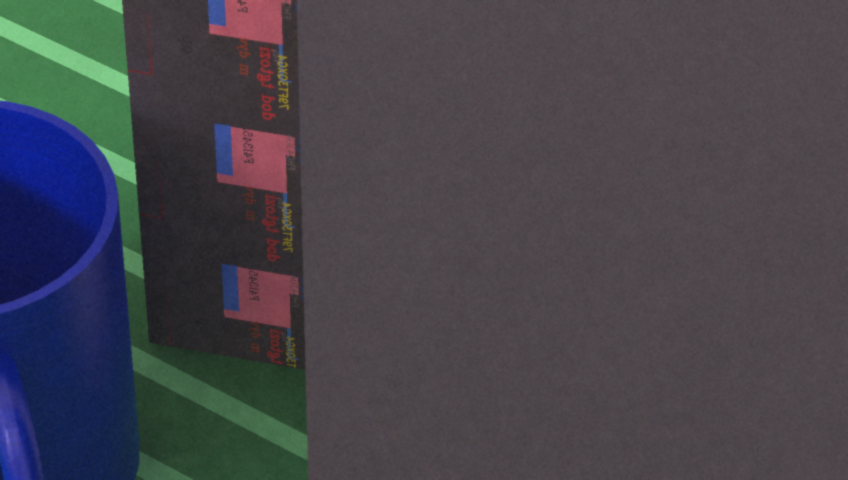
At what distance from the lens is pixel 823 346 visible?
0.48 meters

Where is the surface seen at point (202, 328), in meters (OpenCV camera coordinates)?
(-0.065, 0.026, 0.837)

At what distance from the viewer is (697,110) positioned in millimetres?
470

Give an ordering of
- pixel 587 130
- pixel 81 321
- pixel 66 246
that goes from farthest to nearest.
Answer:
1. pixel 66 246
2. pixel 81 321
3. pixel 587 130

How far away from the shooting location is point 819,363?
1.599 feet

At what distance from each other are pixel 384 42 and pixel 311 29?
18mm

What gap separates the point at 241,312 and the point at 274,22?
0.11 m

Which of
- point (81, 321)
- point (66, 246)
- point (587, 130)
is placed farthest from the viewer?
point (66, 246)

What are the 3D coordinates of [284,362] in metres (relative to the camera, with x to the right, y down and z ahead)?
(-0.041, 0.036, 0.839)

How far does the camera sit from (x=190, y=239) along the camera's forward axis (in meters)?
0.81

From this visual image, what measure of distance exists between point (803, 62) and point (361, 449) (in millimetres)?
176

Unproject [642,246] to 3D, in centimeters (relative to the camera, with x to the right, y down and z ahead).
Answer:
(3.8, 0.1, 49.8)

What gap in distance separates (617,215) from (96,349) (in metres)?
0.28

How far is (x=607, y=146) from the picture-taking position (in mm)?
489

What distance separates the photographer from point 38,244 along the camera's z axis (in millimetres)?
805

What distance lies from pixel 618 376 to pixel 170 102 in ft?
0.92

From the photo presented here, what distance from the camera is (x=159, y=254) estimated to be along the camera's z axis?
81.9 centimetres

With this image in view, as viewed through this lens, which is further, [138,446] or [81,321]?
[138,446]

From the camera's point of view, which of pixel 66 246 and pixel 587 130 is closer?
pixel 587 130

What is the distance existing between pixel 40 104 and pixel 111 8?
2.07 inches

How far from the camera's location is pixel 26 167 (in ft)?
2.58

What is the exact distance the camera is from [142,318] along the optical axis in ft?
2.81

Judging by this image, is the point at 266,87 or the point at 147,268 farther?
the point at 147,268
